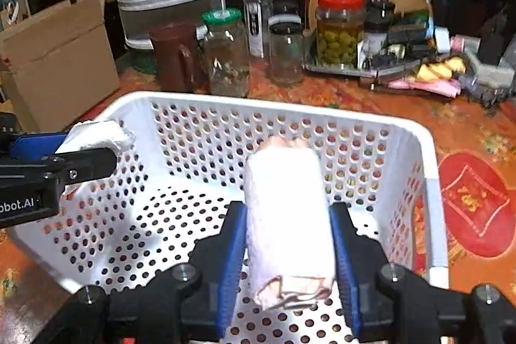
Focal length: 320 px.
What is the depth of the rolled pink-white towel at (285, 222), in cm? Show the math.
True span ≈ 3.0 cm
Opposite edges: (247, 225), (329, 219)
Span in the image = √((329 − 247)² + (225 − 219)²) = 82 px
Depth = focal length × true span ÷ span in the image = 320 × 3.0 ÷ 82 = 11.7 cm
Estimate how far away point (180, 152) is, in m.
0.346
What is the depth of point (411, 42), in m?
0.560
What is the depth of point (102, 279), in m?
0.255
